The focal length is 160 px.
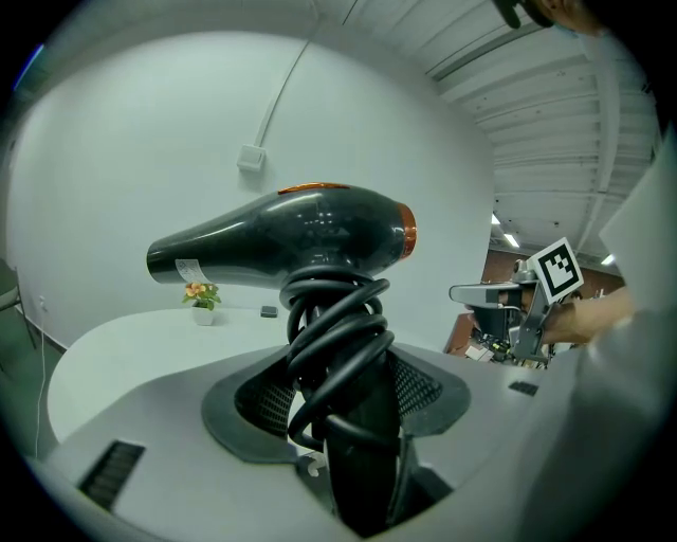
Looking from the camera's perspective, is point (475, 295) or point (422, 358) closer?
point (422, 358)

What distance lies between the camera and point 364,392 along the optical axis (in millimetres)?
79

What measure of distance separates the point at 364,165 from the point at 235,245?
733 millimetres

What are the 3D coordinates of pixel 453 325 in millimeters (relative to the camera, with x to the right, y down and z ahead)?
(1051, 513, 1238)

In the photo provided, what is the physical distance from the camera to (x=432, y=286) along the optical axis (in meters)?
0.982

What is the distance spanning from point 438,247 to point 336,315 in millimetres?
1075

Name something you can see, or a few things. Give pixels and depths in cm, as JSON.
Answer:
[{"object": "hair dryer", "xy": [295, 238], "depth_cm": 10.7}]

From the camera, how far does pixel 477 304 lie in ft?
0.618

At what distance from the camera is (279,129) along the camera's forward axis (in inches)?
19.29

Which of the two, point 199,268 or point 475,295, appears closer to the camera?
point 199,268

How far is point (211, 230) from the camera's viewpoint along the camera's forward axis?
0.360ft

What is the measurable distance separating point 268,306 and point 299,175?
546 millimetres

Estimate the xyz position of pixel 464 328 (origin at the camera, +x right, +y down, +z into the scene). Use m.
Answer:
(1.261, 0.591, 1.299)

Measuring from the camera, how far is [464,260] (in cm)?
109.8

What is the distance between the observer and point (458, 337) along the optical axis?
1272 millimetres

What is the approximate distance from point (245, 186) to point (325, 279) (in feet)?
1.988

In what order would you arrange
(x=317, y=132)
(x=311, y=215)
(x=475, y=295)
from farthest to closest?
(x=317, y=132) > (x=475, y=295) > (x=311, y=215)

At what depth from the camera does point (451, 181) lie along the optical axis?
88.2 centimetres
